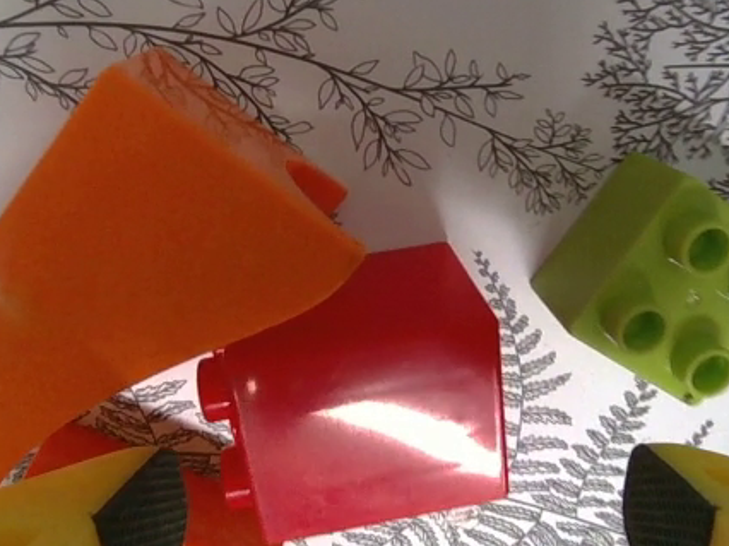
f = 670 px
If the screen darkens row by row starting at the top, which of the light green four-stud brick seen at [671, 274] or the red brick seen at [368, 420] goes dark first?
The light green four-stud brick
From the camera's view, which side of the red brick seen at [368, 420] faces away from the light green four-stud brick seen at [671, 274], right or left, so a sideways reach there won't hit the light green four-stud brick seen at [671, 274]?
Left
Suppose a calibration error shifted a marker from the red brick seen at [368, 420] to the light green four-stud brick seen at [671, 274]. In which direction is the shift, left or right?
Right
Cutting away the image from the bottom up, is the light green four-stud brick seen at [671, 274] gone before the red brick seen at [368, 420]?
No
